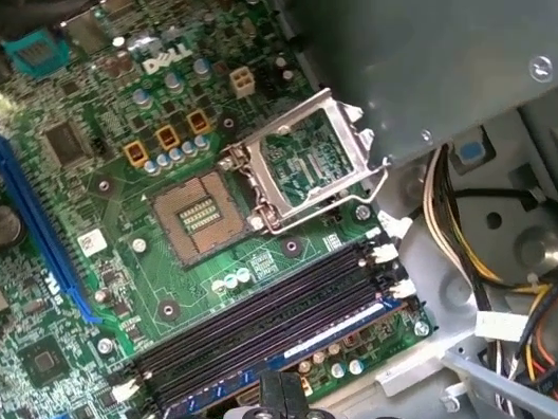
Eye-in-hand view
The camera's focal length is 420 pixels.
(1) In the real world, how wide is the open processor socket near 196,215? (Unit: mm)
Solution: It measures about 40 millimetres.
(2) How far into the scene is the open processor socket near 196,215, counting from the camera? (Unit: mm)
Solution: I'd estimate 225 millimetres.
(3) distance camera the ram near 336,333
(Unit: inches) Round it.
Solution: It's 8 inches away.
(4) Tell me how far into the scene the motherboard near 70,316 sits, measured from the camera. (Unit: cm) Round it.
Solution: Close to 22 centimetres.
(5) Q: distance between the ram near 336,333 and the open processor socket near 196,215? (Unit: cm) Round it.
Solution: Looks like 10 centimetres.
